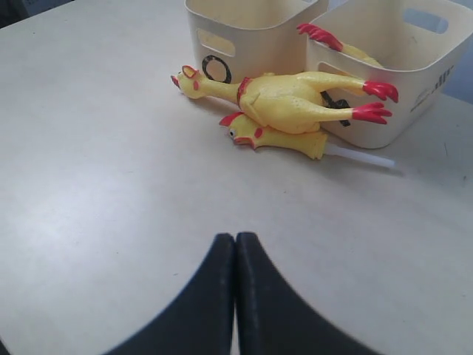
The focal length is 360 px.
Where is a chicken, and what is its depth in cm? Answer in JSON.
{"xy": [283, 103], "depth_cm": 48.7}
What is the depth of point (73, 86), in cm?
68.0
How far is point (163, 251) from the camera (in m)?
0.435
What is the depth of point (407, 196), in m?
0.485
